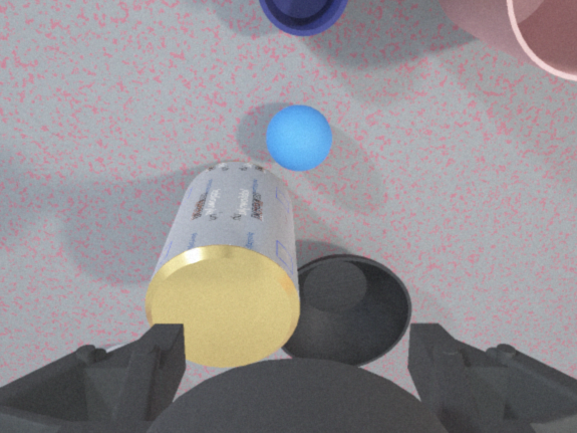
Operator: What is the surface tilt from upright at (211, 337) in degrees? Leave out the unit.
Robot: 90
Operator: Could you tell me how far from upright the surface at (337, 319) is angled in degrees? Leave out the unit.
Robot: 44
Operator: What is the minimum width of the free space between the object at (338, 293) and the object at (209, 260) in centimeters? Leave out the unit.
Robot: 1.1
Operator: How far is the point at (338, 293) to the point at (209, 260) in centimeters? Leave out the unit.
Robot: 16.9
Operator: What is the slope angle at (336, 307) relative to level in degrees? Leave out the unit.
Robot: 2
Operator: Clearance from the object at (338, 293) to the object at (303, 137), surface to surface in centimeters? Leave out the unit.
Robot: 6.1
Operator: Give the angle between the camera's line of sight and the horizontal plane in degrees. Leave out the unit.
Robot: 61
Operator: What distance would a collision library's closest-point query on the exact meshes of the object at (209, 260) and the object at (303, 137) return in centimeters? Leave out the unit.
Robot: 1.3
